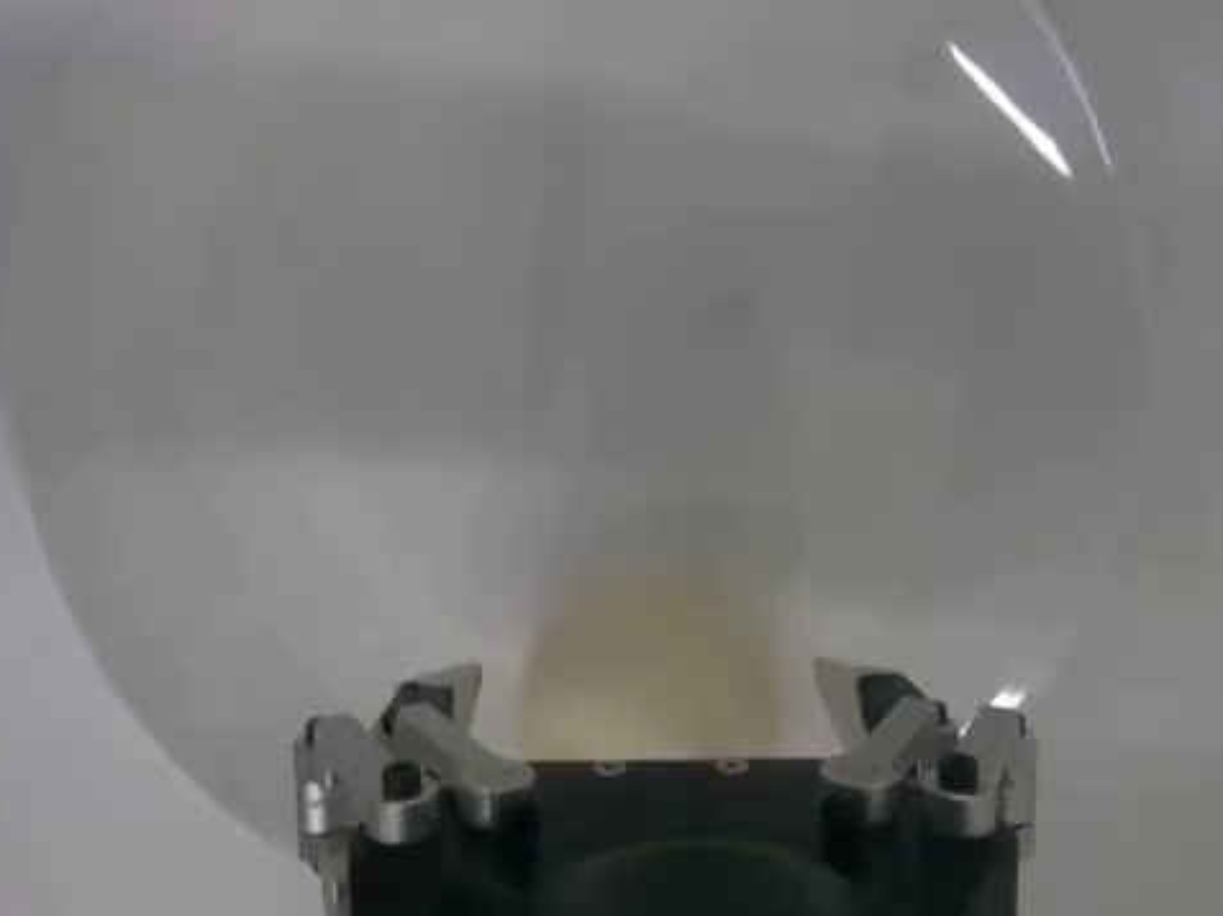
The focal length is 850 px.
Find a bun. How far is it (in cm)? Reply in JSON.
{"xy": [657, 663], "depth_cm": 25.5}
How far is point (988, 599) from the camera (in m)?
0.258
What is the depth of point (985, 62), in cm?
23.6
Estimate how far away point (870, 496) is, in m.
0.259
